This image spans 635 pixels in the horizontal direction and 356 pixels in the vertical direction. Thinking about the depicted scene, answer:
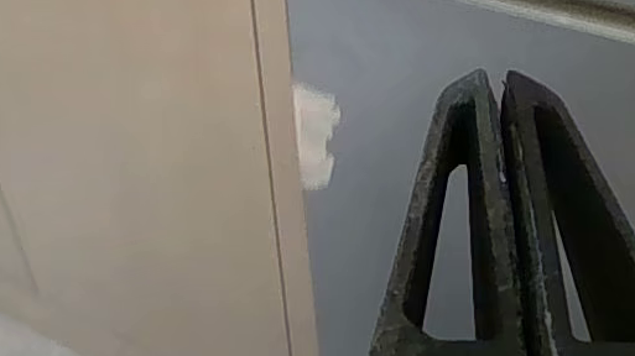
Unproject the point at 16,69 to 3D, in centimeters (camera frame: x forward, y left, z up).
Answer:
(94.1, 32.6, 12.2)

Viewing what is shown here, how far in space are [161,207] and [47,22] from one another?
0.23 metres

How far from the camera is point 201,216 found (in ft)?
2.99

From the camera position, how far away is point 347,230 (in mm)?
652

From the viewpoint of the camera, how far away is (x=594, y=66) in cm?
44.5

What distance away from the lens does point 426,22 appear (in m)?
0.49

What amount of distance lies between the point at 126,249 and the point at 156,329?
13.8 cm

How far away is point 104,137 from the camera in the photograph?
36.40 inches

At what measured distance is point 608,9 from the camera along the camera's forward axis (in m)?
0.43

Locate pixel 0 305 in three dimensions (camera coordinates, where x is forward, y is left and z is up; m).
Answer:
(1.358, 0.484, -0.197)

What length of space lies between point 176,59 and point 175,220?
0.23m

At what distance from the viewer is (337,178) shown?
2.042 feet

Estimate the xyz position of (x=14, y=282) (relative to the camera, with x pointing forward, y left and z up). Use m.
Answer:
(1.277, 0.437, -0.151)

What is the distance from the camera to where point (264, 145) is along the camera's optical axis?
0.79m

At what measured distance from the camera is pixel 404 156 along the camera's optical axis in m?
0.57

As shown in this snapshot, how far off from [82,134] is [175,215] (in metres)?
0.14
